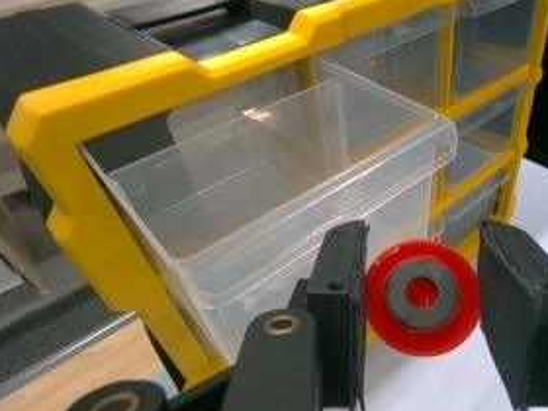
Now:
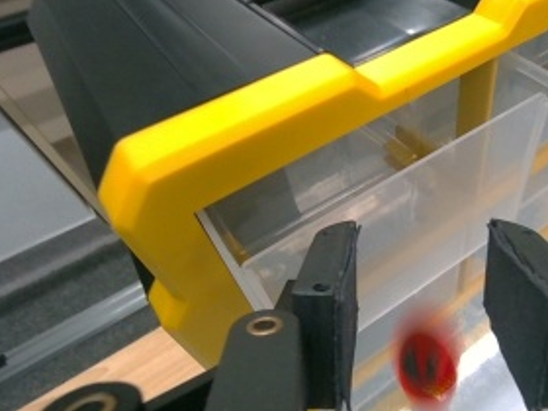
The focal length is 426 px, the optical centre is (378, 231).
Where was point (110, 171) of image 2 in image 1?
[14, 113]
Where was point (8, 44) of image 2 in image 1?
out of view
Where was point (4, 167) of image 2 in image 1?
out of view
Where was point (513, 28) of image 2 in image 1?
[310, 39]
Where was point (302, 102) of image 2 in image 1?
[150, 74]
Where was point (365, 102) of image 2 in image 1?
[198, 80]
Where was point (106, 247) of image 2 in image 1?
[36, 314]
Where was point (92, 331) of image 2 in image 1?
hidden
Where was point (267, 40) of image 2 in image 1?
[135, 45]
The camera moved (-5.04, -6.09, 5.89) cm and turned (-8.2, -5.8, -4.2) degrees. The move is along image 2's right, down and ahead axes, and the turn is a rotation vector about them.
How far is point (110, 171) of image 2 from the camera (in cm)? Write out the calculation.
In image 1: (14, 113)
Lens distortion: small
With the camera's turn undone = (14, 113) rotated by (8.2, 5.8, 4.2) degrees = (77, 31)
Disparity in y = 31 - 171 = -140 px
Pixels from centre = 31 - 231 = -200 px
Depth = (focal length × move down - pixels from centre × move ahead) / disparity = (426 × (-6.09) - (-200) × 5.89) / (-140) = (-2594.34 - (-1178)) / (-140) = -1416.34 / (-140) = 10.1 cm
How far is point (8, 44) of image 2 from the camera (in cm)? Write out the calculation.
In image 1: out of view, so can't triangulate
Depth by eye ≈ 71.0 cm
